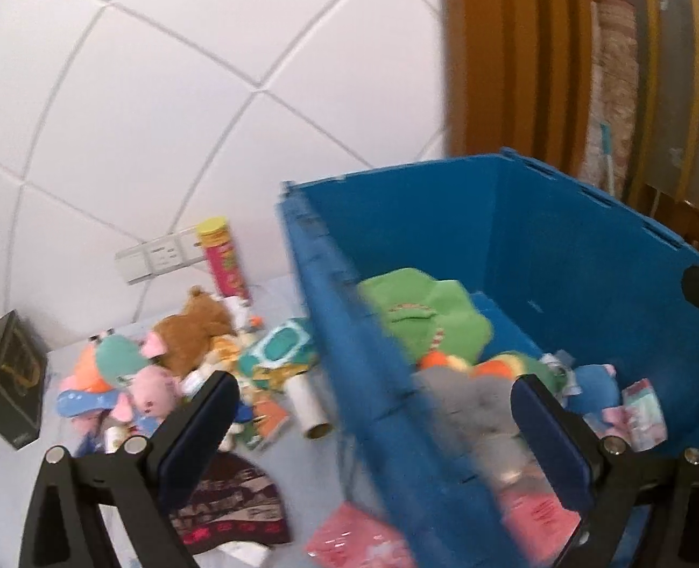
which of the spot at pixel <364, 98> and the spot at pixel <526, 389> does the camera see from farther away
The spot at pixel <364, 98>
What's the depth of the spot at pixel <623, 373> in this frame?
34 centimeters
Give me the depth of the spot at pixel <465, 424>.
24 centimeters
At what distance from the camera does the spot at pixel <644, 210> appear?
96 centimeters
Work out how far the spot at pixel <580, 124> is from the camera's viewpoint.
71 centimeters
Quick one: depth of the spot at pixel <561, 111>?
66 centimeters
